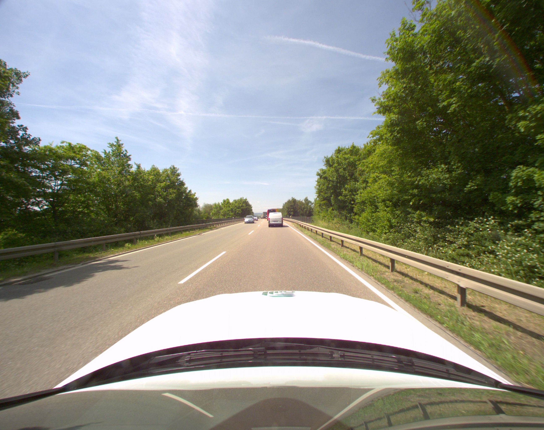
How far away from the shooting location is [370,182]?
50.3ft

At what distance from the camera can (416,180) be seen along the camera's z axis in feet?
22.1

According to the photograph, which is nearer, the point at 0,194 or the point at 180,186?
the point at 0,194

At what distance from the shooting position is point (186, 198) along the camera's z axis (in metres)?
25.8

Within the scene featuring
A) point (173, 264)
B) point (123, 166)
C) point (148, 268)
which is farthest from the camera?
point (123, 166)

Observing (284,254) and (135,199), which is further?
(135,199)

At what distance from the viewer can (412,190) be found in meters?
7.02

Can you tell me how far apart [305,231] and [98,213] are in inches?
613

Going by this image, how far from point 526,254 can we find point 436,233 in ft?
8.96

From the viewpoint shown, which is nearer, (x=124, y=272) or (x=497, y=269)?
(x=497, y=269)

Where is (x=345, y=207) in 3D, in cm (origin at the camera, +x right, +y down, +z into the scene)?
(640, -60, 1867)

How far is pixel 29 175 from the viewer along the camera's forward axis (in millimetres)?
9882

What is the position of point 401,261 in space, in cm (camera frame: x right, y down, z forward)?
(293, 109, 474)

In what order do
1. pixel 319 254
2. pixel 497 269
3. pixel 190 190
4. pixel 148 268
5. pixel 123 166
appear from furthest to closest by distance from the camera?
pixel 190 190 > pixel 123 166 > pixel 319 254 > pixel 148 268 > pixel 497 269

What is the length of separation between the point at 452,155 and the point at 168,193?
21.7m

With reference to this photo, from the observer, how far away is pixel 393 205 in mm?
11908

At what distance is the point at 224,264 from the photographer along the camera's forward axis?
252 inches

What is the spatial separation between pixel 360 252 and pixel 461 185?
3.54 meters

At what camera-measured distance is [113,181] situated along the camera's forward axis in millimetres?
14584

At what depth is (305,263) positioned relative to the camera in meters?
6.36

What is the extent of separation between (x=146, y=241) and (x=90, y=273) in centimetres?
812

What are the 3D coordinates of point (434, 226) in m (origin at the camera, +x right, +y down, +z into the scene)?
(5.97, 0.48, 7.66)

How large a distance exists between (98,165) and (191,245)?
9758mm
